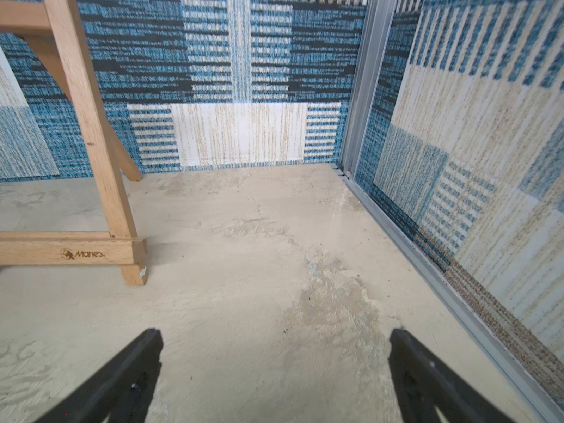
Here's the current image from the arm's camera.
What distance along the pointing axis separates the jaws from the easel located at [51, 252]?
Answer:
107 mm.
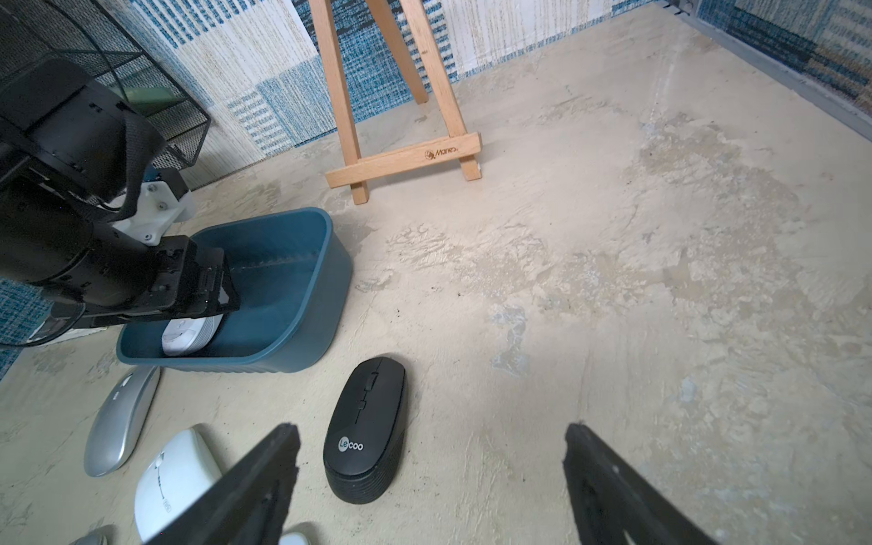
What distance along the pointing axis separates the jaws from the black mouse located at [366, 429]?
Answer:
92 mm.
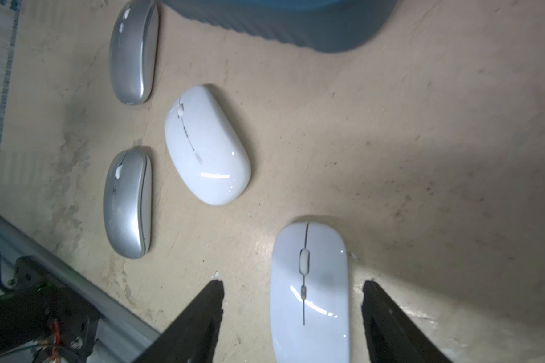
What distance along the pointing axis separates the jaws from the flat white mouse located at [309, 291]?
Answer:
30 mm.
